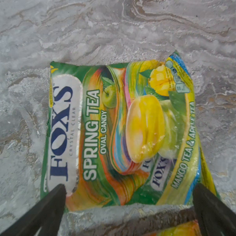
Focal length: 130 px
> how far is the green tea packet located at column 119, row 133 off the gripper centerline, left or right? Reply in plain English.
The lateral move that lines the hand up with the green tea packet located at column 119, row 133 is 7 mm to the left.
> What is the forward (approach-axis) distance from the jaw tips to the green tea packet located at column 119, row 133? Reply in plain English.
Along where the gripper points, the separation between its tips and the green tea packet located at column 119, row 133 is 27 mm.
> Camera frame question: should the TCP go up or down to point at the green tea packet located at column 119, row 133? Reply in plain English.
In my own camera frame, to point at the green tea packet located at column 119, row 133 I have to go up.
